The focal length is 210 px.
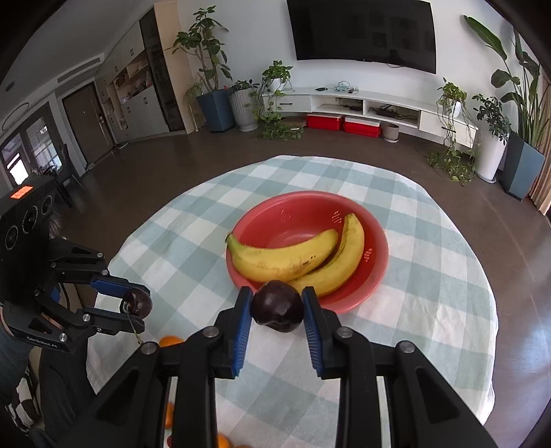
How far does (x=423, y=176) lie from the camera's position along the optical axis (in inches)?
47.19

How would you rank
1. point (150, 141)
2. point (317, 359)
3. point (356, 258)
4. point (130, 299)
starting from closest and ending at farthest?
point (317, 359) → point (130, 299) → point (356, 258) → point (150, 141)

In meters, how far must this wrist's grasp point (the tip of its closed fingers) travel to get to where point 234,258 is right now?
0.110

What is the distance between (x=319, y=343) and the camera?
7.6 cm

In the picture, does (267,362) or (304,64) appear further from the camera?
(304,64)

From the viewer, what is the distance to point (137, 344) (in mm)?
228

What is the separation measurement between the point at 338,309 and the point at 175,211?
0.388 m

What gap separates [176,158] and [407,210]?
2398 mm

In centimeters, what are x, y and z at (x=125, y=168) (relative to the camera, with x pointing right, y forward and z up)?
(-224.4, 241.9, 105.2)

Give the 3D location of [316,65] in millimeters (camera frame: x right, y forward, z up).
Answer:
(398, 1541, 1725)

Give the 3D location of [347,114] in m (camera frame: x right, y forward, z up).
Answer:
(0.640, 1.585, 1.124)

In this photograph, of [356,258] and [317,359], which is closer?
[317,359]

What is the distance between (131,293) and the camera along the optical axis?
0.137 meters

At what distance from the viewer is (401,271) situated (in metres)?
0.257

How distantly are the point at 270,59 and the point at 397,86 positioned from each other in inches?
51.60

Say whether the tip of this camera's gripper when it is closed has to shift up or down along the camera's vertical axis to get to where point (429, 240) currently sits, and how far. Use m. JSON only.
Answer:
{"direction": "up", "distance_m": 0.035}

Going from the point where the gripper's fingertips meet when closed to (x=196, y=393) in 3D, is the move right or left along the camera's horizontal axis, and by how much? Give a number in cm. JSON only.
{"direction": "left", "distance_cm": 2.5}

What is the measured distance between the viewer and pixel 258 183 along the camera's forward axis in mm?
448

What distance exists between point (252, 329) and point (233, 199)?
27.2 cm

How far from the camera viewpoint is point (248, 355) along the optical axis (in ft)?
0.703

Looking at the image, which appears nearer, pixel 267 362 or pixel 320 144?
pixel 267 362

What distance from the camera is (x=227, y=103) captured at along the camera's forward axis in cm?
207.0

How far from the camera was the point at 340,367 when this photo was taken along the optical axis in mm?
65

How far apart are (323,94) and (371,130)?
0.551 metres

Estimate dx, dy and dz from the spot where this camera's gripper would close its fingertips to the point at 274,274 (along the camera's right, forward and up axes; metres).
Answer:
(-0.002, 0.089, 0.000)

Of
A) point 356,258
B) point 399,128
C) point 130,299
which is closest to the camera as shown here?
point 130,299

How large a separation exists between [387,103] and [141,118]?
157.00 inches
